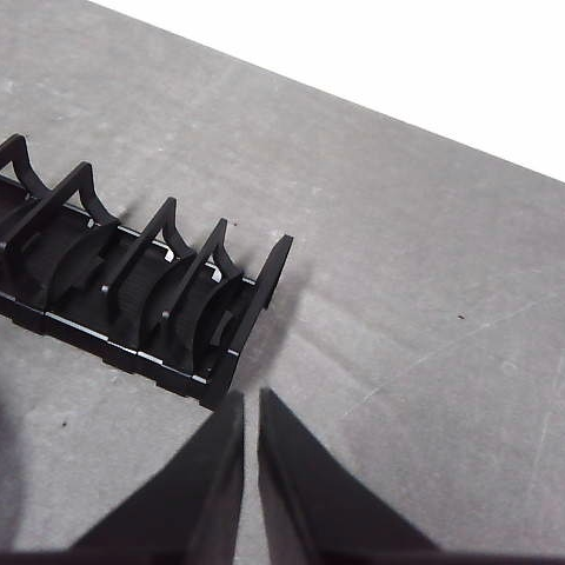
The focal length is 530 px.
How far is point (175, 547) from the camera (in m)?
0.067
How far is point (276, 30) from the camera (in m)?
0.675
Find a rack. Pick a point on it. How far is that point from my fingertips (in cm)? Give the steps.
Where the fingertips would meet: pixel (253, 408), depth ≈ 12.3 cm
Rack: pixel (86, 265), depth ≈ 41.2 cm
Ahead = object depth − fingertip depth = 41.2 − 12.3 = 28.9 cm
Right of the fingertips ≈ -12.8 cm
Down from the fingertips ≈ -4.2 cm
Distance = √(ahead² + right² + down²) = √(28.9² + (-12.8)² + (-4.2)²) = 31.9 cm
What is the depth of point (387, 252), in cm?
52.4
